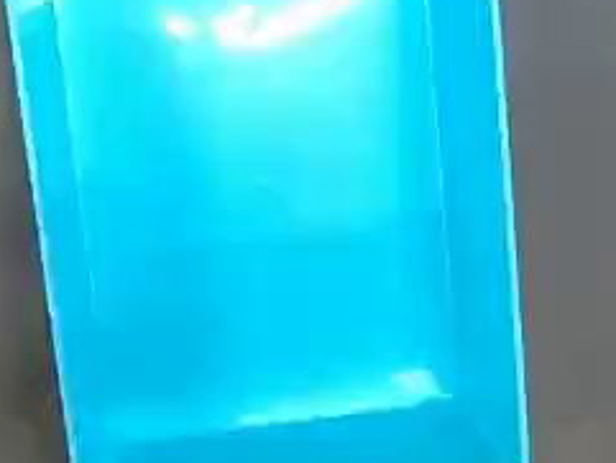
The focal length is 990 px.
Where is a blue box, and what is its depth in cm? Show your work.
Pixel: (264, 95)
Edges: (38, 222), (507, 163)
Size in pixels = √((507 - 38)² + (222 - 163)²) = 473 px
Physical size ≈ 25.4 cm
Depth = focal length × physical size / size in pixels = 990 × 25.4 / 473 = 53.2 cm
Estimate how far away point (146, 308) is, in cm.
59.9
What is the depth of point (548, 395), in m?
0.622
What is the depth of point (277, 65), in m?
0.585
